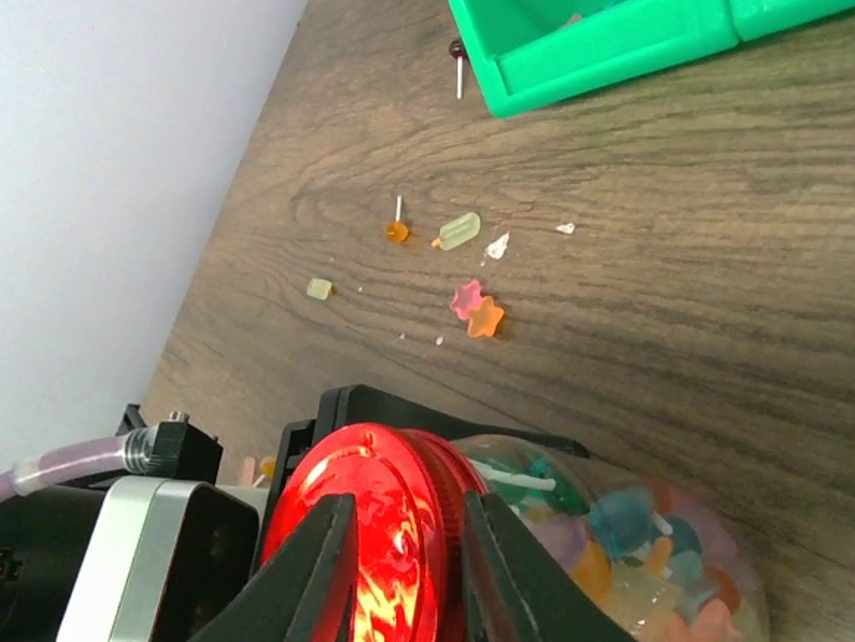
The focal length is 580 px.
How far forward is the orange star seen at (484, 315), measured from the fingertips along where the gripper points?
0.190 m.
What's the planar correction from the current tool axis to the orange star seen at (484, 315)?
Move the gripper 0.039 m right and 0.049 m down.
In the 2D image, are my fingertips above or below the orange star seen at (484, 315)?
In the 2D image, the fingertips are below the orange star seen at (484, 315).
